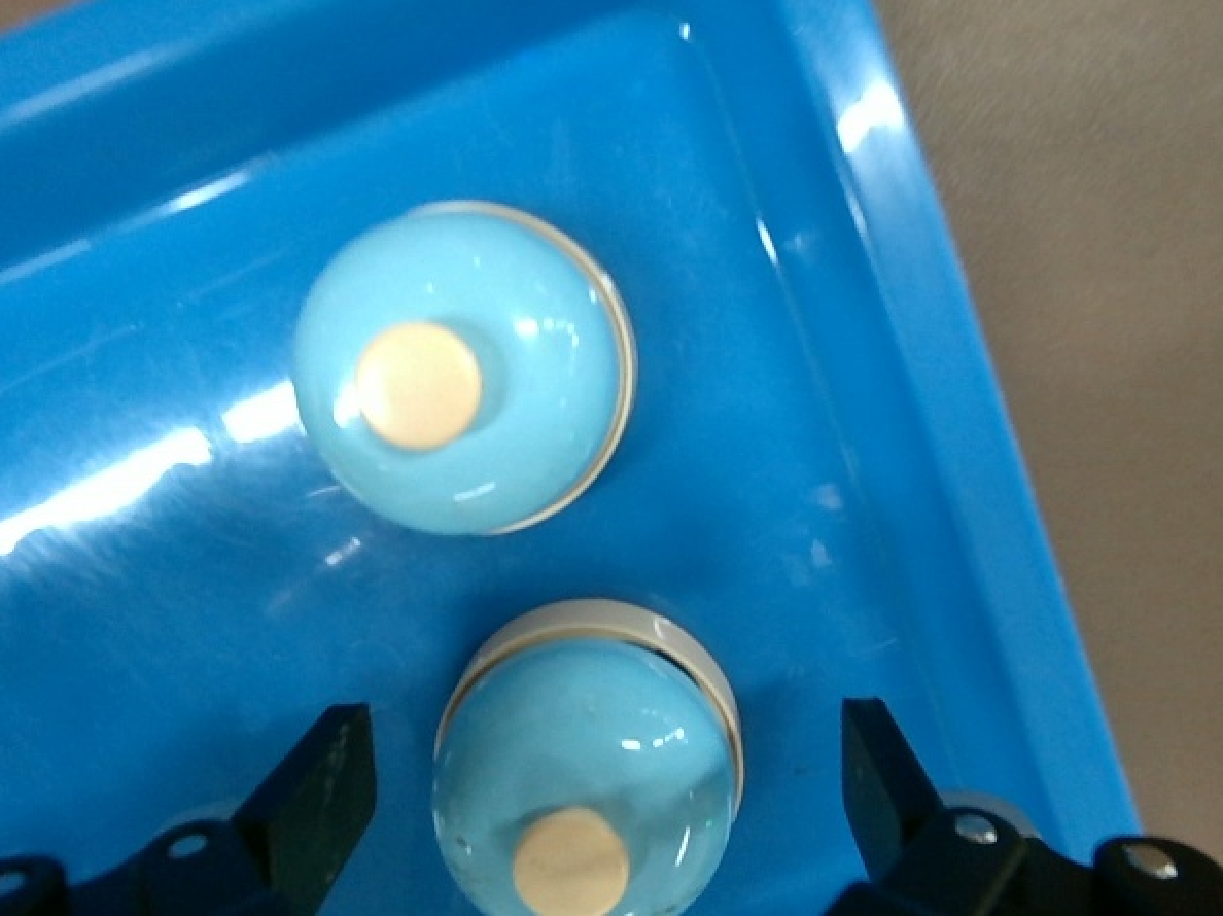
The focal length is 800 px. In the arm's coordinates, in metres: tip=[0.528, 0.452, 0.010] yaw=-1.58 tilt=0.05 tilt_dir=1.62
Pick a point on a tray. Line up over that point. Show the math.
Tray: pixel (680, 93)
Where the gripper would land: (607, 715)
Offset right in the image ≈ 0.016 m
Offset up in the image ≈ 0.125 m
Image right, in the arm's axes = (cos(yaw), sin(yaw)) = (cos(-1.58), sin(-1.58)) = (-0.009, -1.000)
Image up, in the arm's axes = (-sin(yaw), cos(yaw)) = (1.000, -0.009)
Move = offset right · image right + offset up · image up = 0.016 · (-0.009, -1.000) + 0.125 · (1.000, -0.009) = (0.125, -0.017) m
Goal = tip + move = (0.528, 0.452) + (0.125, -0.017) = (0.653, 0.435) m
Distance to move = √(0.125² + (-0.017)²) = 0.126 m
Lined up to begin with (within 0.02 m)? 0.126 ≥ 0.02, so no
